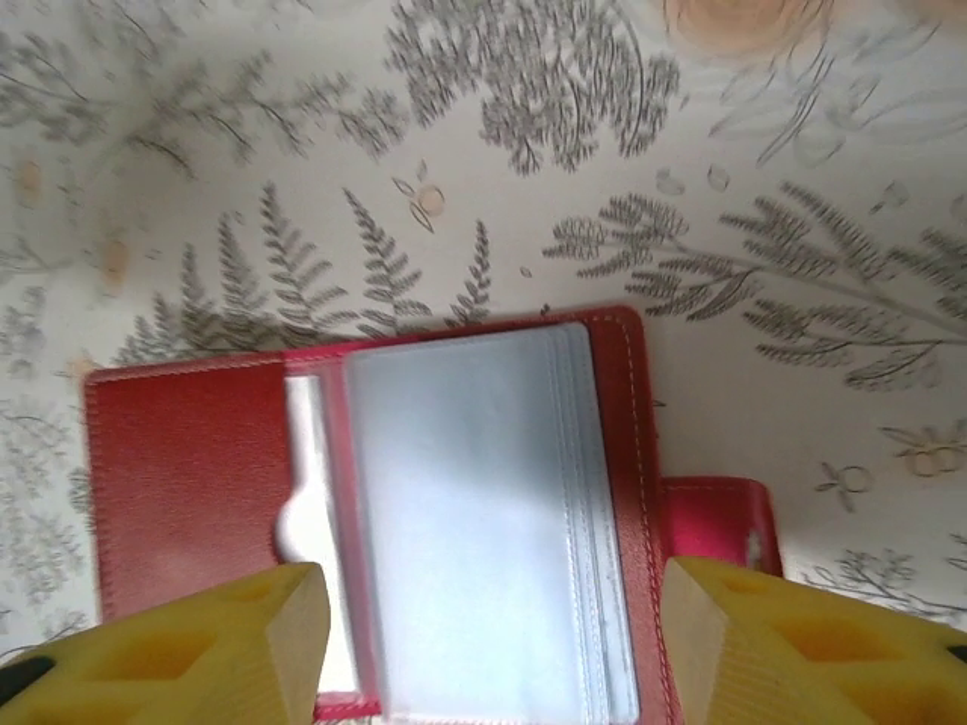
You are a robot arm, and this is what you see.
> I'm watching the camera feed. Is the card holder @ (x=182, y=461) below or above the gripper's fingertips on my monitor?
above
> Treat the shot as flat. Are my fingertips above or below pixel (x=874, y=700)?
above
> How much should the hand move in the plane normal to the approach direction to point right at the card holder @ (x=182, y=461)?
left 0.087 m and down 0.024 m
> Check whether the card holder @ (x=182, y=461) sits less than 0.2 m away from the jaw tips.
yes
